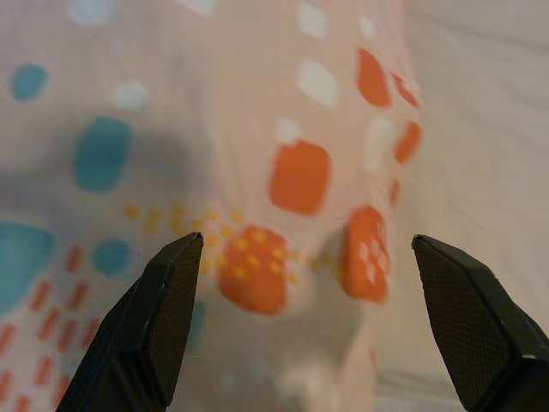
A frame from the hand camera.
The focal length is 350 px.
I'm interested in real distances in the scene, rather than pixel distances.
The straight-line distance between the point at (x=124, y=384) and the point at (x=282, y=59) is 107 mm.
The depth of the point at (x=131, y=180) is 111 mm.
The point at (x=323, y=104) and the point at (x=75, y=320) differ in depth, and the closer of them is the point at (x=75, y=320).
